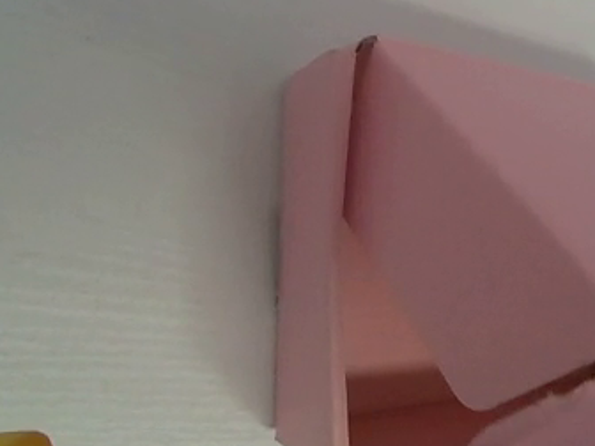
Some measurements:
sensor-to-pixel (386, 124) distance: 6 inches.
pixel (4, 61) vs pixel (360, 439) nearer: Pixel (4, 61).
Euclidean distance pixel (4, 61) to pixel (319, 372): 4 inches.
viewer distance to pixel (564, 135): 7 inches.
